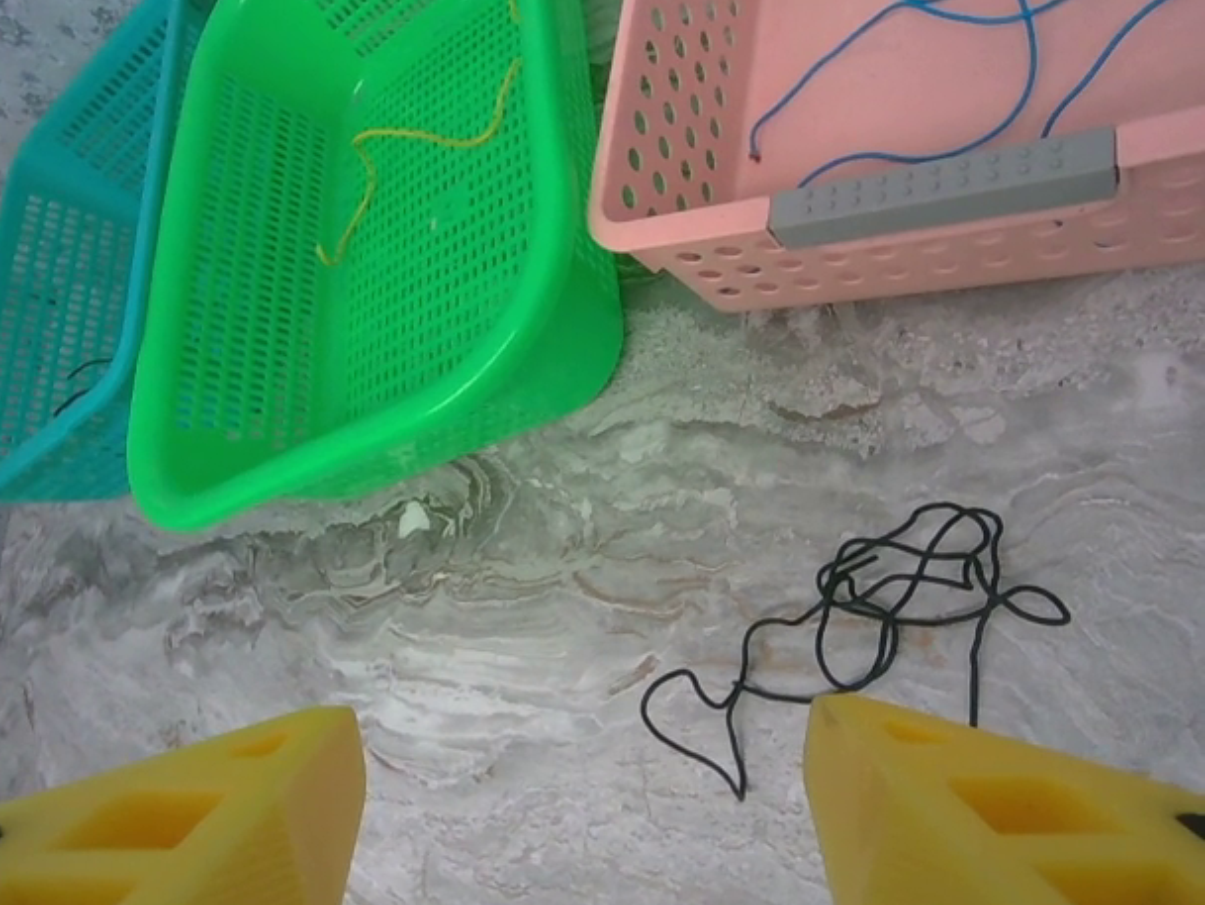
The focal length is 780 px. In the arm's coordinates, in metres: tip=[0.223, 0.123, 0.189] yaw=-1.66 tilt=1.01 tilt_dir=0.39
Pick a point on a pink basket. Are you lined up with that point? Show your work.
Pink basket: pixel (691, 216)
Spot straight below the gripper: (943, 750)
Offset right in the image ≈ -0.021 m
Offset up in the image ≈ 0.147 m
Image right, in the arm's axes = (cos(yaw), sin(yaw)) = (cos(-1.66), sin(-1.66)) = (-0.089, -0.996)
Image up, in the arm's axes = (-sin(yaw), cos(yaw)) = (0.996, -0.089)
Move = offset right × image right + offset up × image up = -0.021 × (-0.089, -0.996) + 0.147 × (0.996, -0.089) = (0.148, 0.008) m
Goal = tip + move = (0.223, 0.123) + (0.148, 0.008) = (0.371, 0.131) m
Distance to move = √(0.148² + 0.008²) = 0.148 m
Lined up (within 0.02 m)? 0.148 ≥ 0.02, so no
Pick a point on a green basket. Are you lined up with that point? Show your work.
Green basket: pixel (394, 444)
Spot straight below the gripper: (943, 750)
Offset right in the image ≈ -0.137 m
Offset up in the image ≈ 0.102 m
Image right, in the arm's axes = (cos(yaw), sin(yaw)) = (cos(-1.66), sin(-1.66)) = (-0.089, -0.996)
Image up, in the arm's axes = (-sin(yaw), cos(yaw)) = (0.996, -0.089)
Move = offset right × image right + offset up × image up = -0.137 × (-0.089, -0.996) + 0.102 × (0.996, -0.089) = (0.114, 0.127) m
Goal = tip + move = (0.223, 0.123) + (0.114, 0.127) = (0.337, 0.250) m
Distance to move = √(0.114² + 0.127²) = 0.171 m
Lined up (within 0.02 m)? 0.171 ≥ 0.02, so no
